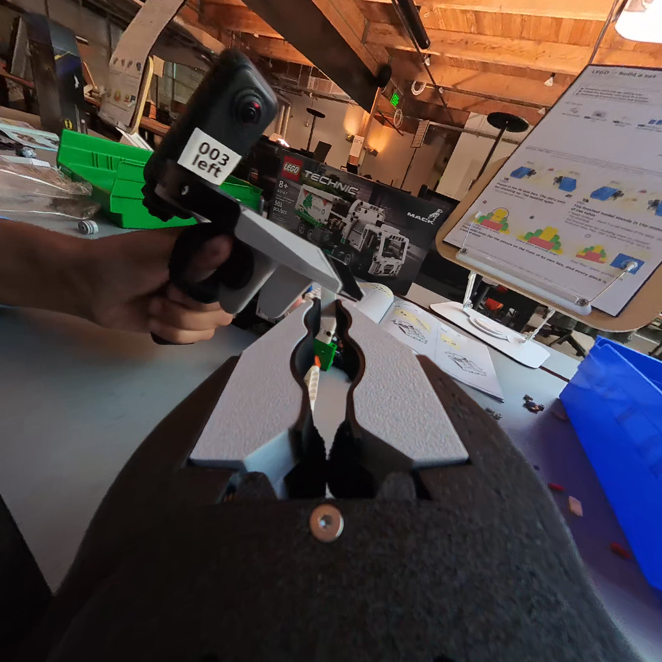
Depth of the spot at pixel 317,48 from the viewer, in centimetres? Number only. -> 462
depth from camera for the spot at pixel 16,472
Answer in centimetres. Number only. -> 14
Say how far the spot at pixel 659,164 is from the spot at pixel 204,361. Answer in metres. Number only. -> 0.71
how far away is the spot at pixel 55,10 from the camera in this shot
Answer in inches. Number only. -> 166
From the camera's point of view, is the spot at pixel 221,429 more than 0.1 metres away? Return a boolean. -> false
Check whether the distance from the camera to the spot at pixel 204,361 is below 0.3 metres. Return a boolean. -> true
